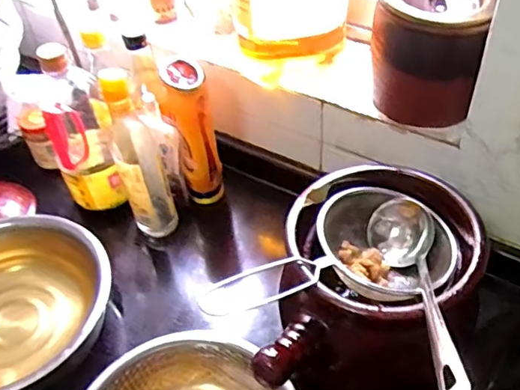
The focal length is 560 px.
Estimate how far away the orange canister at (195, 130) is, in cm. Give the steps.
Opposite edges: (176, 57), (204, 204)
Real span ≈ 20.7 cm
Span in pixels = sqrt((204 - 176)^2 + (204 - 57)^2) = 150 px
Distance from the camera = focal length * real span / span in pixels = 560 * 20.7 / 150 = 77.3 cm
